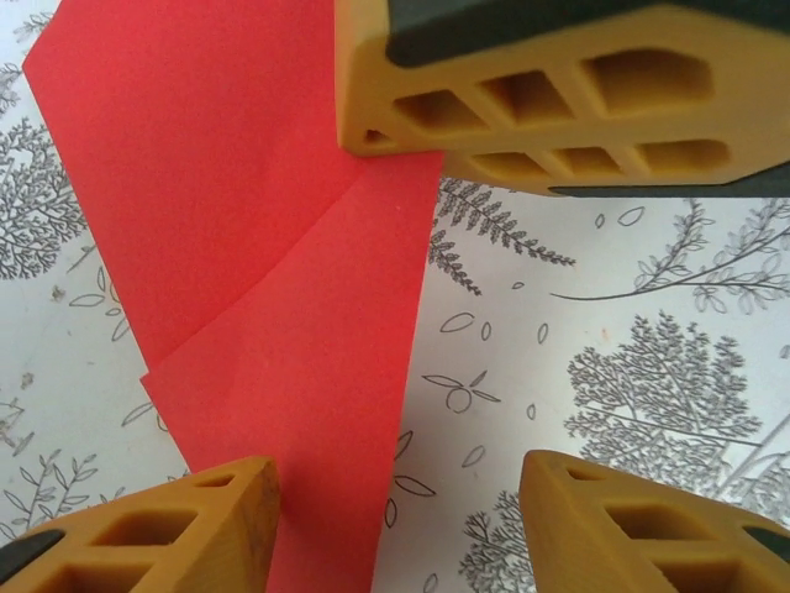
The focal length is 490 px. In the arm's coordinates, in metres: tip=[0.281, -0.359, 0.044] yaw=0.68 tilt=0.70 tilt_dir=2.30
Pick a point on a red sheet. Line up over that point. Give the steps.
Red sheet: at (247, 224)
Spot straight below the gripper: (399, 477)
Gap right in the image ≈ -0.033 m
Gap up in the image ≈ 0.054 m
Image right, in the arm's axes = (cos(yaw), sin(yaw)) = (cos(0.68), sin(0.68)) = (0.778, 0.629)
Image up, in the arm's axes = (-sin(yaw), cos(yaw)) = (-0.629, 0.778)
Move = gap right × image right + gap up × image up = -0.033 × (0.778, 0.629) + 0.054 × (-0.629, 0.778) = (-0.060, 0.021) m
Target = tip + move = (0.281, -0.359) + (-0.060, 0.021) = (0.221, -0.338) m
Length of the move = √((-0.060)² + 0.021²) = 0.064 m
Lined up already (within 0.02 m)? 0.064 ≥ 0.02, so no
